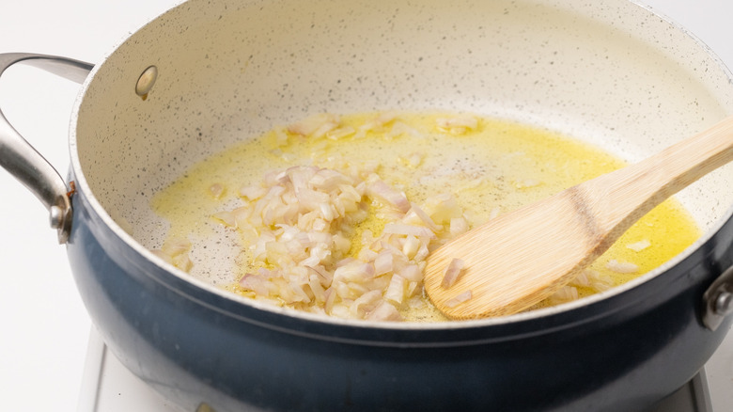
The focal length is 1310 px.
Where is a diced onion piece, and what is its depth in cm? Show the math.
Pixel: (388, 196)
Endpoints: (368, 184), (409, 207)
Apparent span = √((409 − 368)² + (207 − 184)²) = 47 px
Physical span ≈ 1.8 cm
Distance from the camera = focal length × physical span / apparent span = 1310 × 1.8 / 47 = 50.2 cm
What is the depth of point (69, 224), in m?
0.428
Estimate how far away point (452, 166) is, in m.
0.538
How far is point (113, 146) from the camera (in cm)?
50.8
